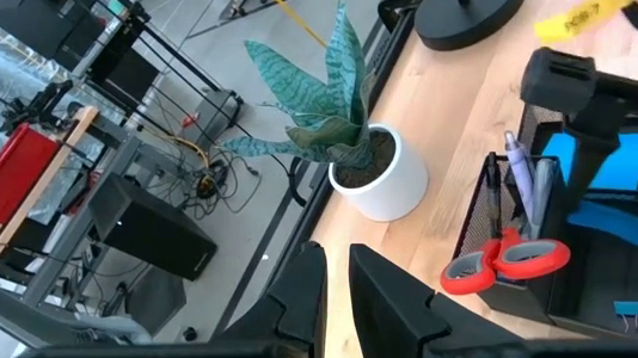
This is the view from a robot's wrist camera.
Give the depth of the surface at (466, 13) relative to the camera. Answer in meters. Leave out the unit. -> 0.561
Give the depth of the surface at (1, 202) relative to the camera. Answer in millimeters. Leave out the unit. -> 1973
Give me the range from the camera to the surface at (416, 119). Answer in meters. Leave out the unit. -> 0.544
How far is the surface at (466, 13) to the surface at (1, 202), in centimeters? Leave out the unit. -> 240.8
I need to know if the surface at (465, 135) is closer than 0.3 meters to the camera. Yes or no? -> no
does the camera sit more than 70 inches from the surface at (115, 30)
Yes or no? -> yes
